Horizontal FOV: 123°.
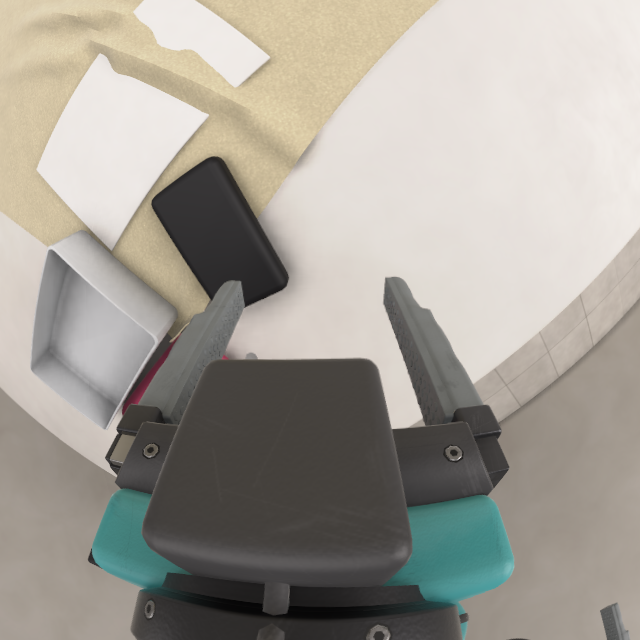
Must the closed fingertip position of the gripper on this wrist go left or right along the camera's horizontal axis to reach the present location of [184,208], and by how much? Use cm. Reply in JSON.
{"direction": "left", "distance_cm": 9.7}

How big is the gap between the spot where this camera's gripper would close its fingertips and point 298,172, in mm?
104

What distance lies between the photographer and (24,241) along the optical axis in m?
0.220

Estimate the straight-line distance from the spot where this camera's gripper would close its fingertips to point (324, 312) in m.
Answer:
0.103

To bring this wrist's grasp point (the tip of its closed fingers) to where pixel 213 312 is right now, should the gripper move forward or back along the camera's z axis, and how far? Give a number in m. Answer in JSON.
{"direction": "back", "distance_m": 0.037}

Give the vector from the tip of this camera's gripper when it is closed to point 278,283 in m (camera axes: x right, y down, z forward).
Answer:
(-0.028, -0.012, 0.061)

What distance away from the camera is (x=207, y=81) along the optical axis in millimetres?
158

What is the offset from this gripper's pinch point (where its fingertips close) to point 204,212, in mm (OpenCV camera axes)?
(-81, -63, 30)

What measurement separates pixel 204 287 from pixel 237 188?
84 millimetres

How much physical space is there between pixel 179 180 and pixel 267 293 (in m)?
0.112

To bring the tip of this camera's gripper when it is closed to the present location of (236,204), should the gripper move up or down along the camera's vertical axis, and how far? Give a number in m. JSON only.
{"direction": "up", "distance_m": 0.066}

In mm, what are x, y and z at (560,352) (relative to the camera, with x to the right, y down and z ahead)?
(1324, 179, 1264)

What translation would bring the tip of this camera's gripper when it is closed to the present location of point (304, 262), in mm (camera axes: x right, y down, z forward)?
(-9, -32, 78)

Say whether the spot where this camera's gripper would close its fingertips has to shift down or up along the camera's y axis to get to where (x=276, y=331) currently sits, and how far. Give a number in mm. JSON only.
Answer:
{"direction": "down", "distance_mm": 27}

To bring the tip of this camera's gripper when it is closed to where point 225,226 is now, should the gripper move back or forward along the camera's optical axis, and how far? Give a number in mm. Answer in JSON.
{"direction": "forward", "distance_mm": 36}

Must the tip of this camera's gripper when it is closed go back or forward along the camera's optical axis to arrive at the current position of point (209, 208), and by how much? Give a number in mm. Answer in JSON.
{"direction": "forward", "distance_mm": 29}

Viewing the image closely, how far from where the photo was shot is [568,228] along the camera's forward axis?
21.7cm

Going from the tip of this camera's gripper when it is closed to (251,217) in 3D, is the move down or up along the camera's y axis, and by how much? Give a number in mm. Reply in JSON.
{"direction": "up", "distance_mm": 59}

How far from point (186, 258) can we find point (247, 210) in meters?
0.063

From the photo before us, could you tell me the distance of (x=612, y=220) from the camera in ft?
0.672
